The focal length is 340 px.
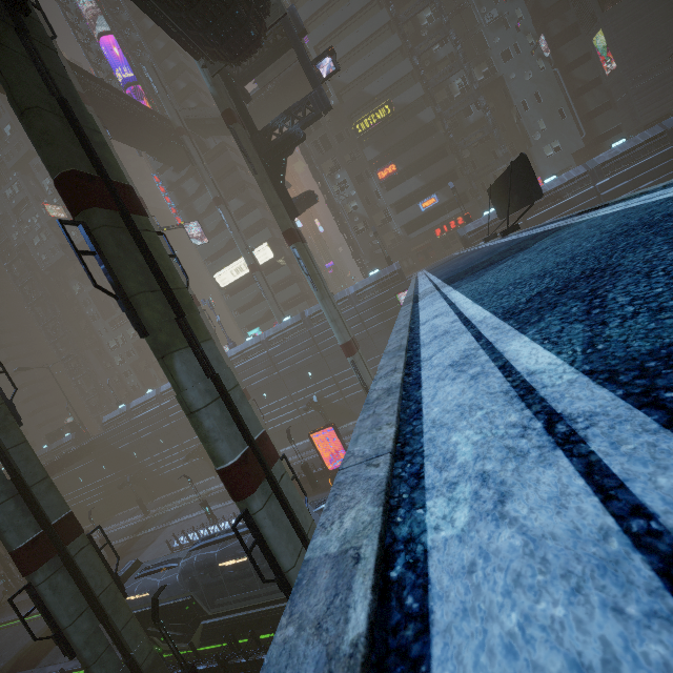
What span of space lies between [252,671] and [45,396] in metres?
82.8

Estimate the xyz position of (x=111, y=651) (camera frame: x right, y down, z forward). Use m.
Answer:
(-9.21, 12.92, 13.80)

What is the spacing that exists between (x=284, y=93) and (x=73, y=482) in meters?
63.8

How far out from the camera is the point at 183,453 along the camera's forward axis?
4619 centimetres

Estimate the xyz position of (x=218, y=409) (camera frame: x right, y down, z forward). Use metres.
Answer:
(-3.49, 2.15, 9.91)

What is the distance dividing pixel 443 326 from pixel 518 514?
111 inches

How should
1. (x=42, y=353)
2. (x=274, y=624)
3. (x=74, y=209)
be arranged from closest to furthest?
1. (x=74, y=209)
2. (x=274, y=624)
3. (x=42, y=353)

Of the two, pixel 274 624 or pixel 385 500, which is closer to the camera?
pixel 385 500

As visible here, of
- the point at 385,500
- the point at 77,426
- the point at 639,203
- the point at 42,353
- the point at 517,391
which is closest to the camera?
the point at 385,500

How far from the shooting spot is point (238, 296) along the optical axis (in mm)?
52281

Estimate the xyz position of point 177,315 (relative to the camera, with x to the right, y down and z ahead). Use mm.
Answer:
(-4775, -615, 10086)

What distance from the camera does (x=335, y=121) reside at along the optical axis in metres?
44.9

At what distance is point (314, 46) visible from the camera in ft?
135

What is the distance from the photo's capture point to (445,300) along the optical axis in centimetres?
537

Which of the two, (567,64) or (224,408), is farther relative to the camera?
(567,64)

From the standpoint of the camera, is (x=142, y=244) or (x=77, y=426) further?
(x=77, y=426)

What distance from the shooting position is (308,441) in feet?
133

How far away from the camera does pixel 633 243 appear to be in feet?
9.72

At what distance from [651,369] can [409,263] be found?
47.6 metres

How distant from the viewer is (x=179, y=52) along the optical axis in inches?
1929

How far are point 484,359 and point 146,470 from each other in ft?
188

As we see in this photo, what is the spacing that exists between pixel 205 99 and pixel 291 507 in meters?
57.8

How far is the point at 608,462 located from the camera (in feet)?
2.95
